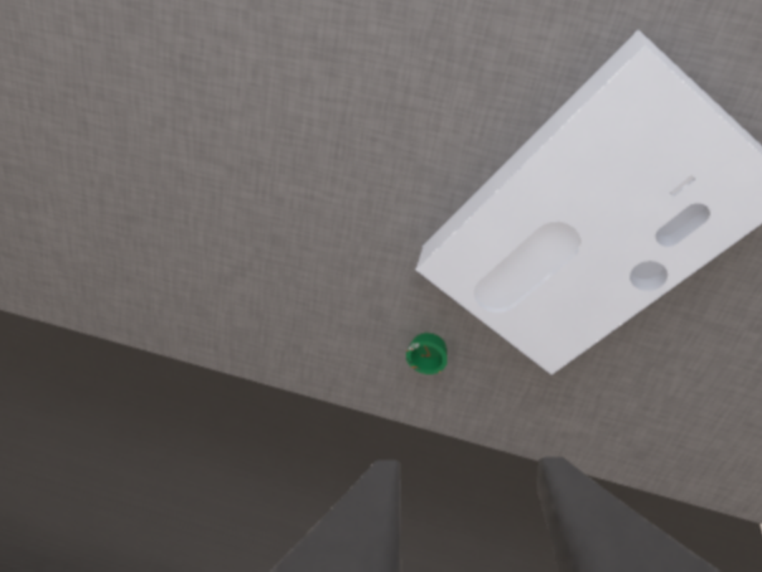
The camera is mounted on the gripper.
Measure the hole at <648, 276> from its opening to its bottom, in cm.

1.7

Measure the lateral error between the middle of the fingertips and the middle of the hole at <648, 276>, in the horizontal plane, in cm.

19.7

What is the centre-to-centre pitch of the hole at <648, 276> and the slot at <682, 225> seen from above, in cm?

4.4

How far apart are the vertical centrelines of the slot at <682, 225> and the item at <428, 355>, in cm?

23.6

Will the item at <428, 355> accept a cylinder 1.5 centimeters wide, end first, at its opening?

yes

